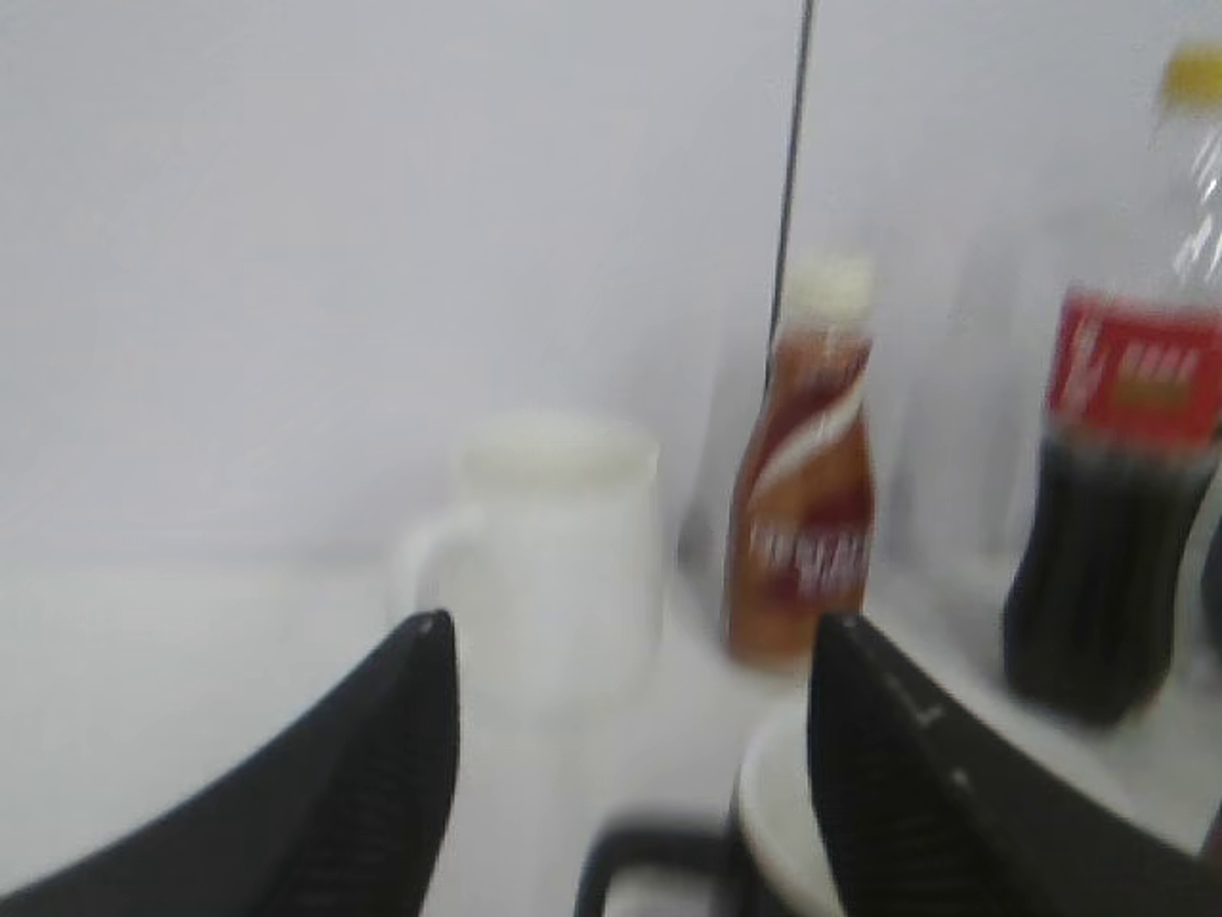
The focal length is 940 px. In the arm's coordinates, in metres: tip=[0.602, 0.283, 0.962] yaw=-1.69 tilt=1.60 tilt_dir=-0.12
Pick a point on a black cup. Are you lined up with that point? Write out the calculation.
Black cup: at (766, 864)
Where the gripper would land if it went straight down: below the picture
Gap right in the picture: about 0.030 m
Gap up in the picture: about 0.040 m
Picture right, in the arm's axes = (cos(yaw), sin(yaw)) = (cos(-1.69), sin(-1.69)) = (-0.119, -0.993)
Picture up, in the arm's axes = (-sin(yaw), cos(yaw)) = (0.993, -0.119)
Move = gap right * picture right + gap up * picture up = 0.030 * (-0.119, -0.993) + 0.040 * (0.993, -0.119) = (0.036, -0.035) m
Goal = tip + move = (0.602, 0.283) + (0.036, -0.035) = (0.638, 0.248) m
Length of the move = sqrt(0.036^2 + (-0.035)^2) = 0.050 m
Lined up (within 0.02 m)? 0.050 >= 0.02, so no
